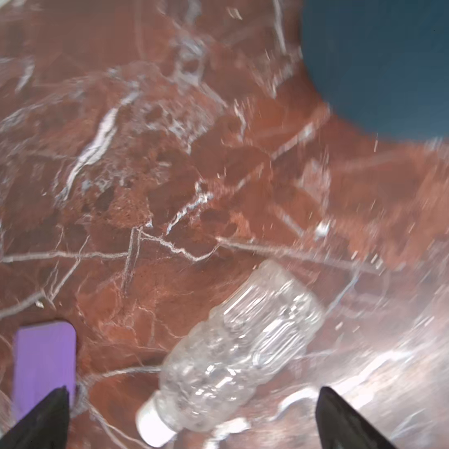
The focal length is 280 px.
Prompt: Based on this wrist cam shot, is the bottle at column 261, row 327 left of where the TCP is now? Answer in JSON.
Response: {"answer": false}

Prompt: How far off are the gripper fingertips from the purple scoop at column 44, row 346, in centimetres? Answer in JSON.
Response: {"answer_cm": 22.5}

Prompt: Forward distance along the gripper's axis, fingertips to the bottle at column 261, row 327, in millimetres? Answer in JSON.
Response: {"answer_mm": 80}

